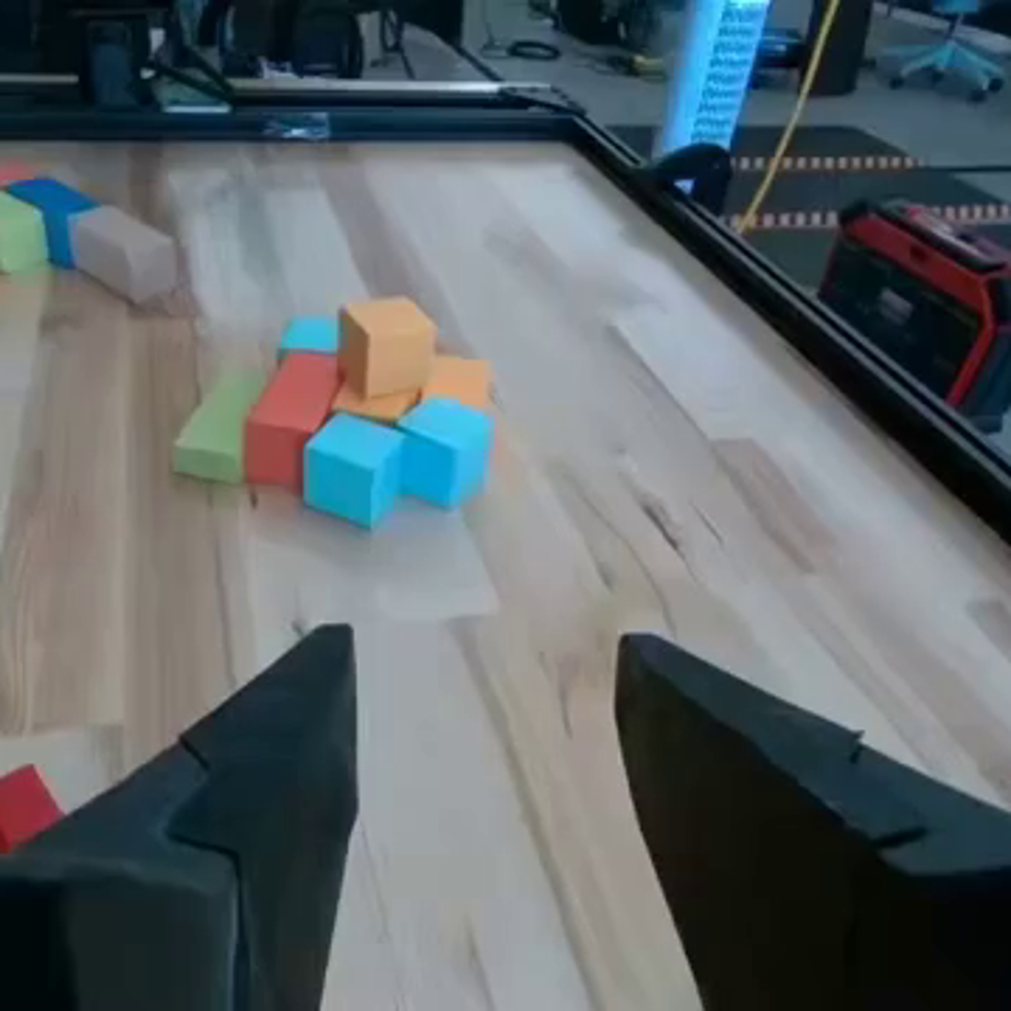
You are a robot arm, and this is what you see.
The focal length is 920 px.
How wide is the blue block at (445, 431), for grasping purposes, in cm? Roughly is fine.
I'd estimate 3 centimeters.

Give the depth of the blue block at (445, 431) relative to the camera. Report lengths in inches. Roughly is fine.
Estimated at 14 inches.

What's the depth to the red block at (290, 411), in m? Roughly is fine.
Somewhere near 0.36 meters.

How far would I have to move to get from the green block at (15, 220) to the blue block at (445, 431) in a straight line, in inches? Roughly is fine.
Estimated: 12 inches.

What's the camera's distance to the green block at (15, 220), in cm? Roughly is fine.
Around 50 centimeters.

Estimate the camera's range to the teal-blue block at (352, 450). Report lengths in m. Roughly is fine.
Roughly 0.35 meters.

